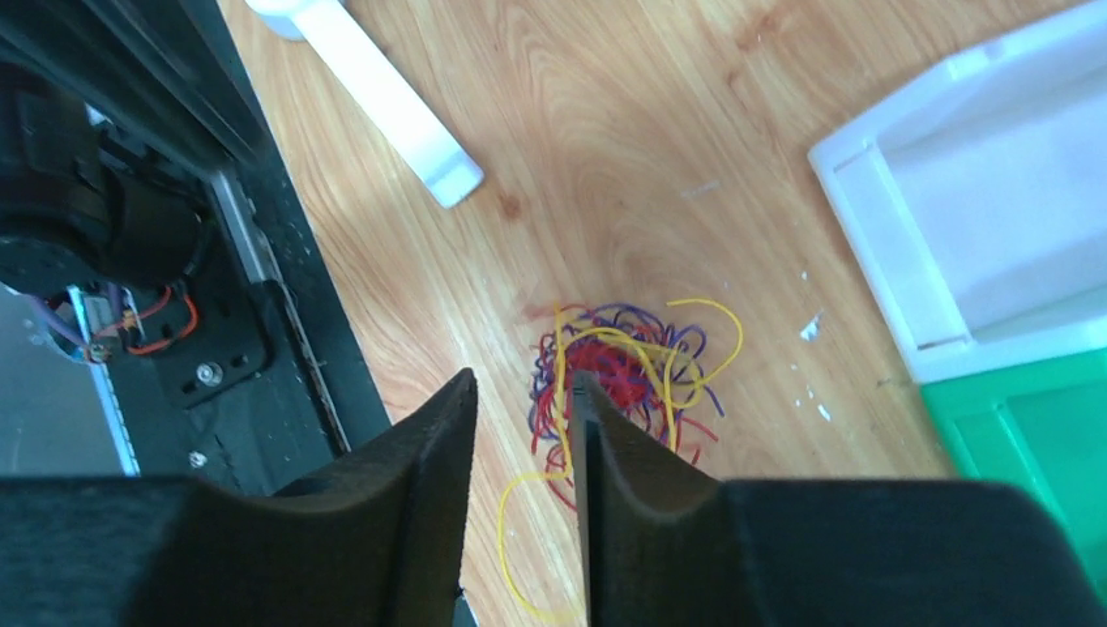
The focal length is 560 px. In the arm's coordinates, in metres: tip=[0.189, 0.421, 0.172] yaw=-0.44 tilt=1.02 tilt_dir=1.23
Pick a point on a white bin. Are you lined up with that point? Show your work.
White bin: pixel (962, 173)
Going straight down, the gripper lands at: (582, 390)
Error right in the image ≈ 0.195 m
Error up in the image ≈ 0.109 m
Image right, in the arm's axes = (cos(yaw), sin(yaw)) = (cos(-0.44), sin(-0.44)) = (0.905, -0.426)
Image up, in the arm's axes = (-sin(yaw), cos(yaw)) = (0.426, 0.905)
Move = error right × image right + error up × image up = 0.195 × (0.905, -0.426) + 0.109 × (0.426, 0.905) = (0.223, 0.016) m
Target = tip + move = (0.189, 0.421) + (0.223, 0.016) = (0.412, 0.437) m
Distance to move = √(0.223² + 0.016²) = 0.224 m
Lined up (within 0.02 m)? 0.224 ≥ 0.02, so no
